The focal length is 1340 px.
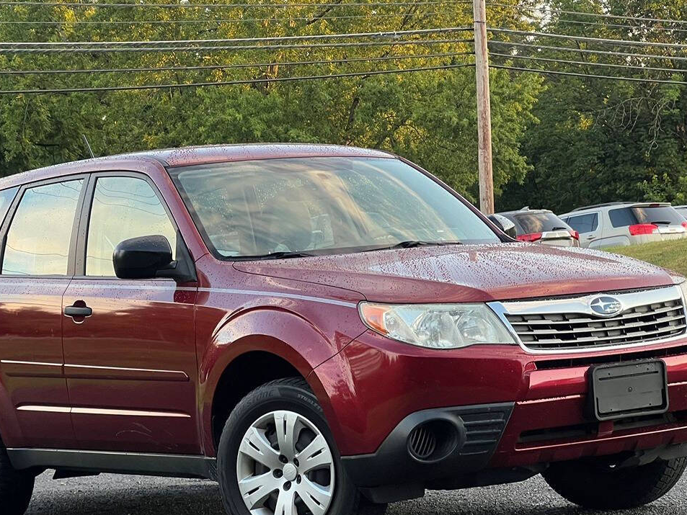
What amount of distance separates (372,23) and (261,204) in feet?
129

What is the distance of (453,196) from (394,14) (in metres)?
38.2

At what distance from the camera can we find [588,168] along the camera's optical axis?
55.0 metres

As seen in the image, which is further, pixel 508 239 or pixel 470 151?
pixel 470 151

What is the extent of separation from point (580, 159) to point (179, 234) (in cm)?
5028

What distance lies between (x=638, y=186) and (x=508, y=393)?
4959 centimetres

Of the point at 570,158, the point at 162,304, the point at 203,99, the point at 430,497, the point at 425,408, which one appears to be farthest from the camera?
the point at 570,158

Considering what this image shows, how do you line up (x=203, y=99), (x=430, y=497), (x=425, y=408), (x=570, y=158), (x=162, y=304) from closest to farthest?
(x=425, y=408)
(x=162, y=304)
(x=430, y=497)
(x=203, y=99)
(x=570, y=158)

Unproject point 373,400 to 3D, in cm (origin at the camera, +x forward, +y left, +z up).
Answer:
(502, -11, -54)

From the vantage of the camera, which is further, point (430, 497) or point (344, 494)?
point (430, 497)

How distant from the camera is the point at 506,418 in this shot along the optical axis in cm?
503

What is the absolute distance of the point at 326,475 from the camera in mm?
5276

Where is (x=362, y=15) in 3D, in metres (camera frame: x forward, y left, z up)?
(44.63, -0.63, 8.10)

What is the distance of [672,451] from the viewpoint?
568cm

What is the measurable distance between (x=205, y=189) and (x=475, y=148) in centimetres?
3835

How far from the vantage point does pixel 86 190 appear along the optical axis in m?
6.77

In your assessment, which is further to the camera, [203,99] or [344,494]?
[203,99]

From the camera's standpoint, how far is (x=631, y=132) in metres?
54.3

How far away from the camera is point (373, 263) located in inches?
218

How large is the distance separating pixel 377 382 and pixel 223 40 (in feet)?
117

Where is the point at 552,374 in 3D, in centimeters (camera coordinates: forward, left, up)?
(508, -79, -44)

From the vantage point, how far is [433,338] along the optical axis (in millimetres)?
5046

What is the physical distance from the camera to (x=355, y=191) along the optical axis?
6.48 meters
